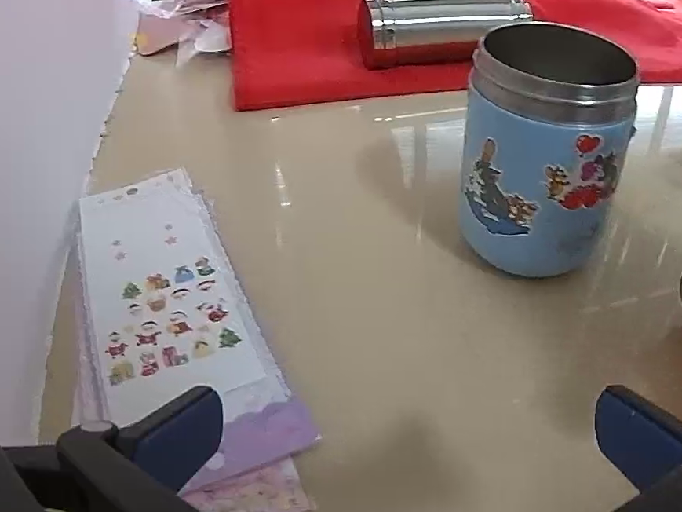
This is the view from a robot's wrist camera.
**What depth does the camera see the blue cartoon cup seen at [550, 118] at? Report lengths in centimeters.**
23.4 cm

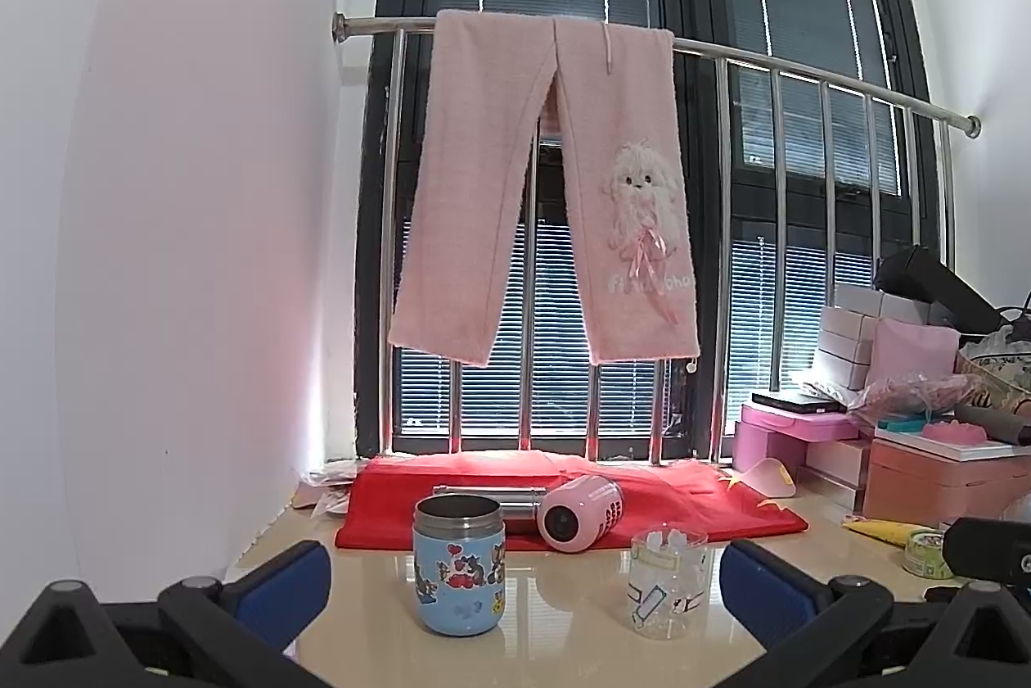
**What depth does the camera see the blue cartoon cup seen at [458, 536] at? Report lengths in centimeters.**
48.4 cm

